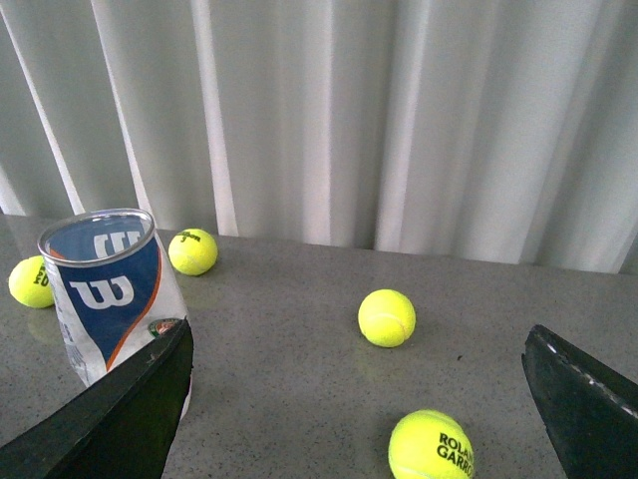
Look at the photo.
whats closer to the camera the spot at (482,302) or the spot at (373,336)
the spot at (373,336)
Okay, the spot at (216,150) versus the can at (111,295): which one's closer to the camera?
the can at (111,295)
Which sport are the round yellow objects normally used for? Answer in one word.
Tennis
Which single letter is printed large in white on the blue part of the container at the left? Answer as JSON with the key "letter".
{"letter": "W"}
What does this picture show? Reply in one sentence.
Two dark gripper fingers reach over a dark grey surface holding four yellow tennis balls and a blue and white Wilson container, with a pale curtain behind.
